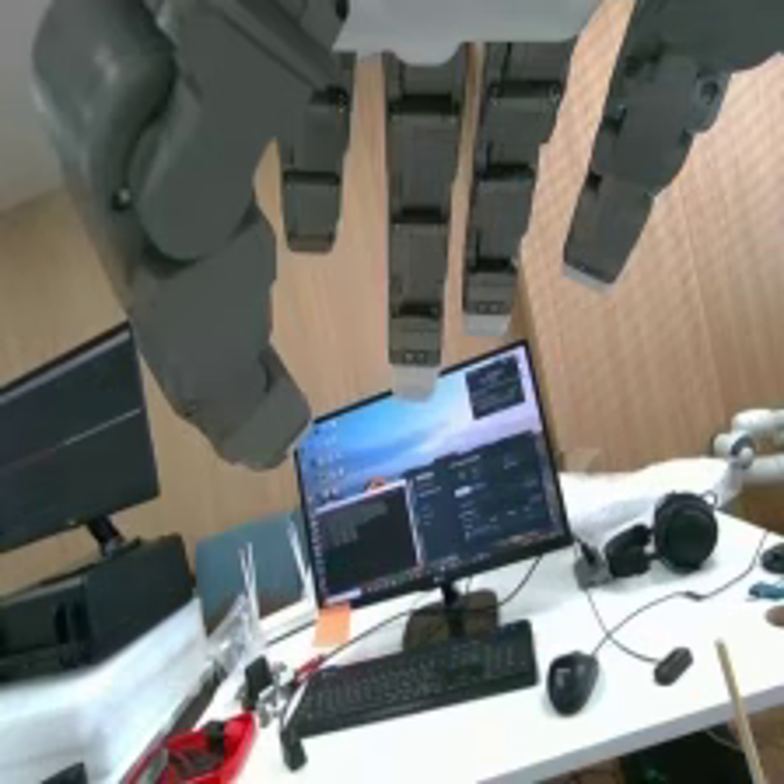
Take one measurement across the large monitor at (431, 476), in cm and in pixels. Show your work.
Real size ~ 51.6 cm
Opposite edges: (307, 508), (548, 447)
Apparent size = sqrt((548 - 307)**2 + (508 - 447)**2) = 249 px
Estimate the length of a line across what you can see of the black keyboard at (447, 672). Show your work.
Real size ~ 42.2 cm
Opposite edges: (299, 709), (534, 651)
Apparent size = sqrt((534 - 299)**2 + (709 - 651)**2) = 242 px
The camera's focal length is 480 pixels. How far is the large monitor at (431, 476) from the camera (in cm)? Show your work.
Depth = focal length * real size / apparent size = 480 * 51.6 / 249 = 99.5 cm
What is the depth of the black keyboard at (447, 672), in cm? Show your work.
Depth = focal length * real size / apparent size = 480 * 42.2 / 242 = 83.7 cm
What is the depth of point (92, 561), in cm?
110.6
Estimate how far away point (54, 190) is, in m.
2.89
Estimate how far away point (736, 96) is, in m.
2.58
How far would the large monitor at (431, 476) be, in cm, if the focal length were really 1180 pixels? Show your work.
Depth = focal length * real size / apparent size = 1180 * 51.6 / 249 = 244.5 cm
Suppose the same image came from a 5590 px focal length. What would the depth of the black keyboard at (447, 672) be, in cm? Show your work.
Depth = focal length * real size / apparent size = 5590 * 42.2 / 242 = 974.8 cm
